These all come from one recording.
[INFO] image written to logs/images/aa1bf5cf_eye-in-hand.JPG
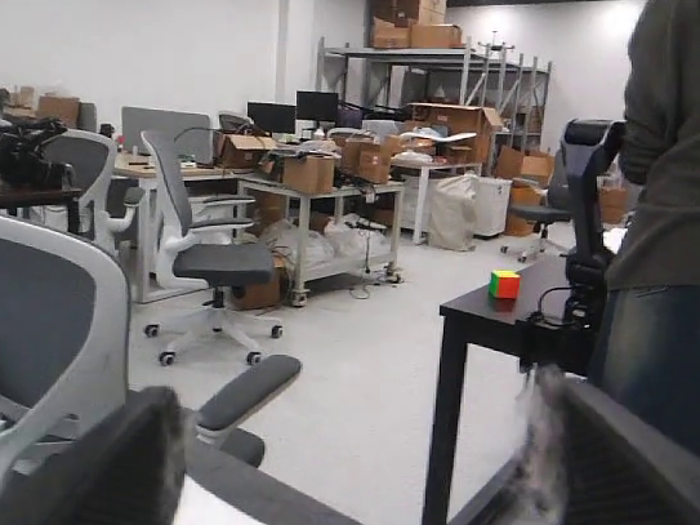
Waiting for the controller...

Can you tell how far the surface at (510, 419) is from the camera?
It's about 244 cm away.
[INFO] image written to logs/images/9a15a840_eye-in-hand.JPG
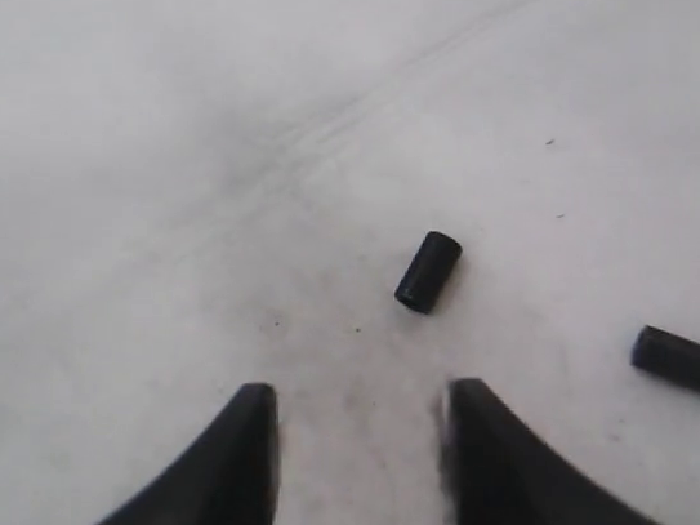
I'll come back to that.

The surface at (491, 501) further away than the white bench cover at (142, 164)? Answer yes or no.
No.
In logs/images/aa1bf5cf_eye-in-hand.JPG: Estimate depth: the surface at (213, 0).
About 539 cm from the camera.
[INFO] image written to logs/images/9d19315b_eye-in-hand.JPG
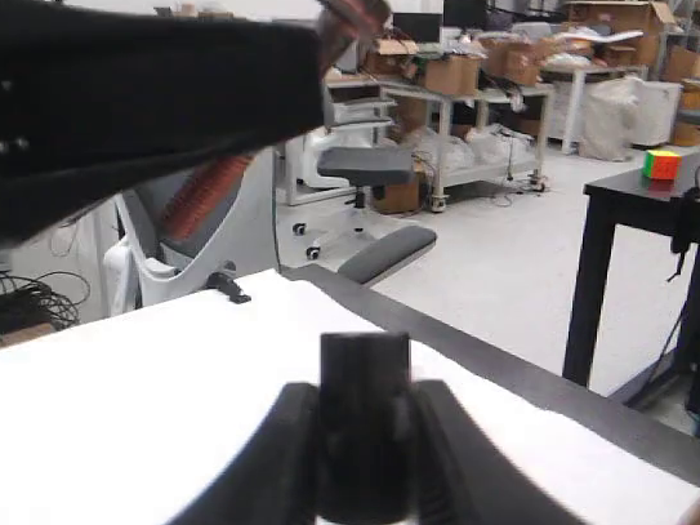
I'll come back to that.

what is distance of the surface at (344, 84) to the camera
Maybe 350 cm.
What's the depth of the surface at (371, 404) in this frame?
It's about 11 cm away.
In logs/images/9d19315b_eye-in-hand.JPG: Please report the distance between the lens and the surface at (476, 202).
The surface at (476, 202) sits about 378 cm away.
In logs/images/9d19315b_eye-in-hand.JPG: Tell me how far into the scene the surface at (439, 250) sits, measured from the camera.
Roughly 301 cm from the viewpoint.
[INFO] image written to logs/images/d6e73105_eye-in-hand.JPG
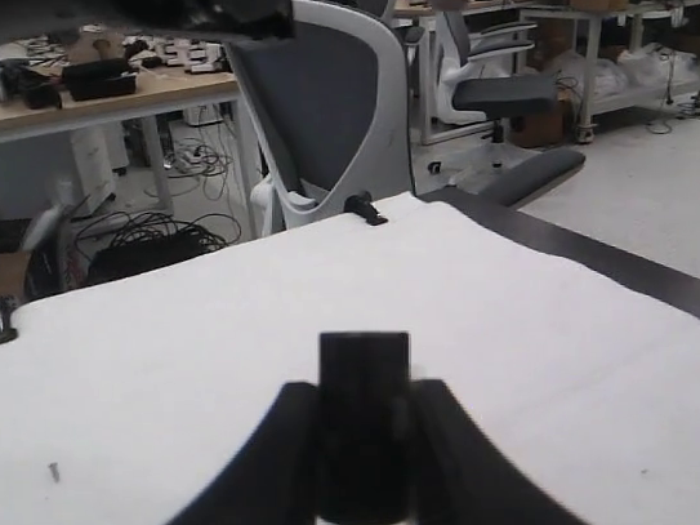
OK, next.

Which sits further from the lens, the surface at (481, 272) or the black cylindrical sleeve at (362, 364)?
The more distant is the surface at (481, 272).
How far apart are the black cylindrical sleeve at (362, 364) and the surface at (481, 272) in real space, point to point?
About 52 cm, straight-line.
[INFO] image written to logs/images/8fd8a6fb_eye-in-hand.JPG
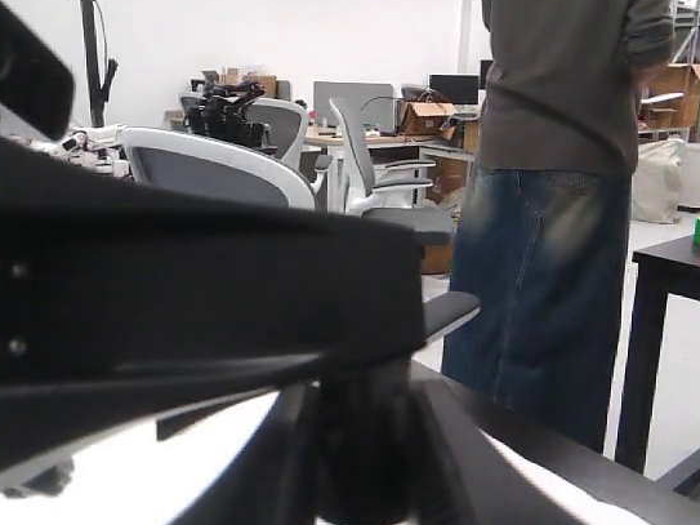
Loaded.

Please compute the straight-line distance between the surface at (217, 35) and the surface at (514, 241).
Around 414 cm.
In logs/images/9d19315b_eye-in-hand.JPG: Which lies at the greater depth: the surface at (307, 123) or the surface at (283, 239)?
Probably the surface at (283, 239).
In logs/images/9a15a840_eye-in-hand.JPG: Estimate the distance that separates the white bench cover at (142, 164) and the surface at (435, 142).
It comes to 16 cm.
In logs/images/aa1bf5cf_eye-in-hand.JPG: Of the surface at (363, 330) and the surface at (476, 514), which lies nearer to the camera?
Should be the surface at (476, 514).
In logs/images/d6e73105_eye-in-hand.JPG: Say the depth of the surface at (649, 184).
Maybe 273 cm.
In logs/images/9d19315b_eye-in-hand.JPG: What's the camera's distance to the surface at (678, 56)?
The surface at (678, 56) sits about 548 cm away.
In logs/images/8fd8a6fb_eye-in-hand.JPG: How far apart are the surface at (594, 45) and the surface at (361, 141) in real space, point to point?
Looks like 191 cm.
